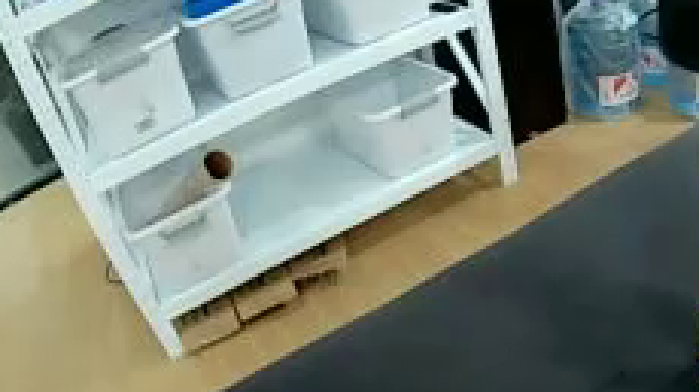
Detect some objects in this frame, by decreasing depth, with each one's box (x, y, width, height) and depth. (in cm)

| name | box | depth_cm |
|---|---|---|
| white metal shelf | [161, 119, 337, 200] | 175.9 |
| white plastic bin | [334, 58, 122, 121] | 169.0 |
| white plastic bin | [128, 182, 112, 116] | 152.6 |
| white metal shelf | [88, 9, 386, 182] | 149.1 |
| white plastic bin | [58, 24, 137, 137] | 128.0 |

